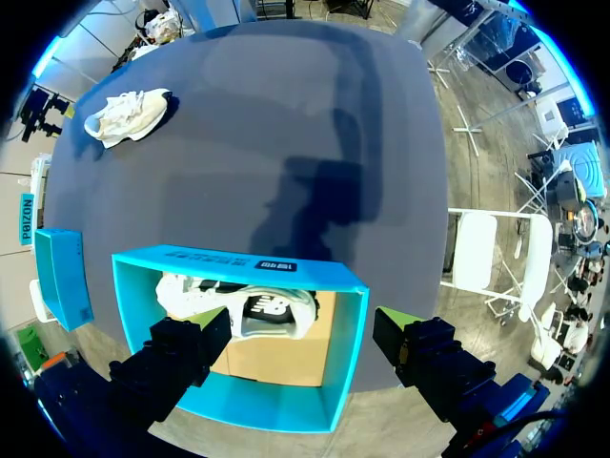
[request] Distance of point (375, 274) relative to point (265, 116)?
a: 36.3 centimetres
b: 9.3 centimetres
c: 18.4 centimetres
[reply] a
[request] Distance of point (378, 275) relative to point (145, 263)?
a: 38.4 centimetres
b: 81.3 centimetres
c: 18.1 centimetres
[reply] a
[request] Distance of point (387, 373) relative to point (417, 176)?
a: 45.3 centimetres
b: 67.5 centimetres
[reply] a
